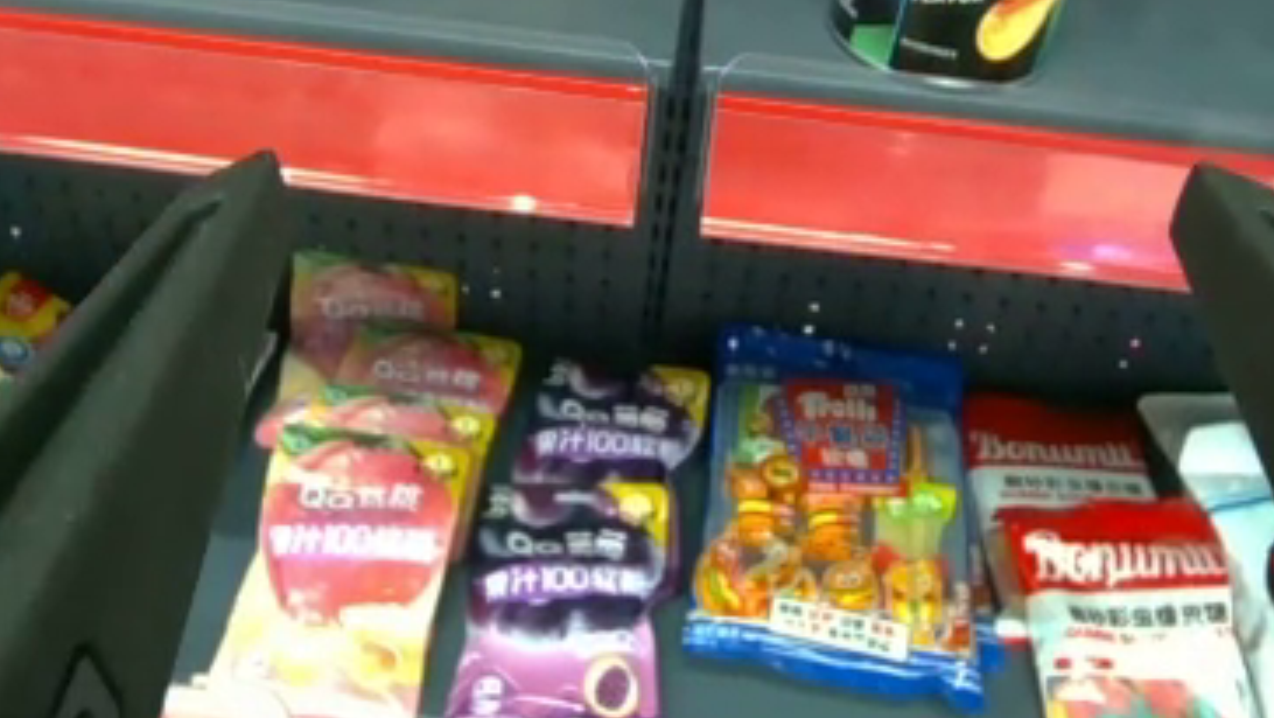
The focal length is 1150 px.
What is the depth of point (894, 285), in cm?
73.7
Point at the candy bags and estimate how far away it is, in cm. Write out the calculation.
Position in the image: (831, 516)
Opposite edges: (706, 501), (973, 535)
Span in pixels = sqrt((973 - 706)^2 + (535 - 501)^2) = 269 px
True span ≈ 15.7 cm
Depth = focal length * true span / span in pixels = 1150 * 15.7 / 269 = 67.1 cm
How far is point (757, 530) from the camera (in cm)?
64.9
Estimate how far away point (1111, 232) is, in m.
0.311
